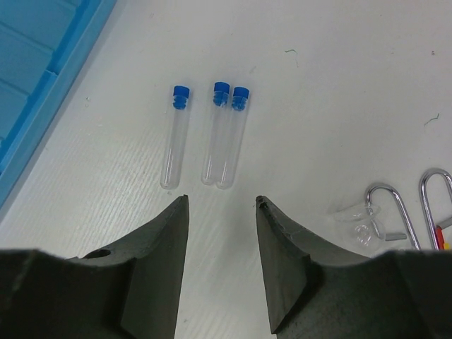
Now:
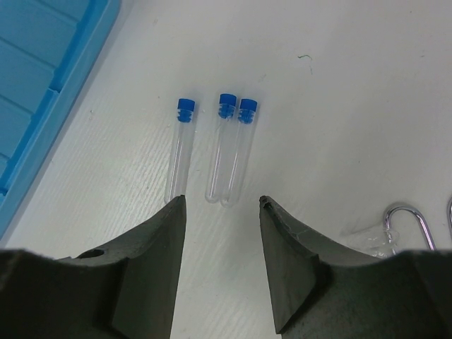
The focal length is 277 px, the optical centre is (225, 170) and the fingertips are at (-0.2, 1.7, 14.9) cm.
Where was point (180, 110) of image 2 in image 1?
[176, 97]
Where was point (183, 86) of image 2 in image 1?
[178, 75]
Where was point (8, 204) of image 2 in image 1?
[1, 187]
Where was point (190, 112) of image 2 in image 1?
[185, 99]
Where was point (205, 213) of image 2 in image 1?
[200, 195]
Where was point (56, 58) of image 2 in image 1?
[55, 40]
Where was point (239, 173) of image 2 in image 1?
[233, 157]
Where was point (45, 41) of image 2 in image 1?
[43, 23]
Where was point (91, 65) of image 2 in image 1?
[89, 50]
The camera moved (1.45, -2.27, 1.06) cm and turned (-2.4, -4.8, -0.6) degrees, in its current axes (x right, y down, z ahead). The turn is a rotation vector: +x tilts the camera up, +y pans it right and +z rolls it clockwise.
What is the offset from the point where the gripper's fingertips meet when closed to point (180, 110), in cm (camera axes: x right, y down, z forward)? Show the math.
Match in image 1: (176, 97)
Lens distortion: small
Corrected for the turn = (176, 97) rotated by (2.4, 4.8, 0.6) degrees = (200, 85)
Parallax in y = 85 - 110 = -25 px
Pixels from centre = 85 - 170 = -85 px
Depth = (focal length * move down - pixels from centre * move ahead) / parallax = (277 * (-2.27) - (-85) * 1.06) / (-25) = (-628.79 - (-90.1)) / (-25) = -538.69 / (-25) = 21.5 cm
Right of the camera = (x - centre x) * depth / focal length = (180 - 225) * 21.5 / 277 = -3.5 cm
Down from the camera = (y - centre y) * depth / focal length = (110 - 170) * 21.5 / 277 = -4.7 cm
Offset = (right, down, depth) - fingertips = (-3.5, -4.7, 21.5) - (-0.2, 1.7, 14.9) = (-3.3, -6.4, 6.6) cm
Between the fingers? no
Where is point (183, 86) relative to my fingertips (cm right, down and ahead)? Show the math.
Match in image 1: (178, 75)
Lens distortion: small
Corrected for the turn = (178, 75) rotated by (2.4, 4.8, 0.6) degrees = (202, 63)
Parallax in y = 63 - 86 = -23 px
Pixels from centre = 63 - 170 = -107 px
Depth = (focal length * move down - pixels from centre * move ahead) / parallax = (277 * (-2.27) - (-107) * 1.06) / (-23) = (-628.79 - (-113.42)) / (-23) = -515.37 / (-23) = 22.4 cm
Right of the camera = (x - centre x) * depth / focal length = (183 - 225) * 22.4 / 277 = -3.4 cm
Down from the camera = (y - centre y) * depth / focal length = (86 - 170) * 22.4 / 277 = -6.8 cm
Offset = (right, down, depth) - fingertips = (-3.4, -6.8, 22.4) - (-0.2, 1.7, 14.9) = (-3.2, -8.5, 7.5) cm
Between the fingers? no
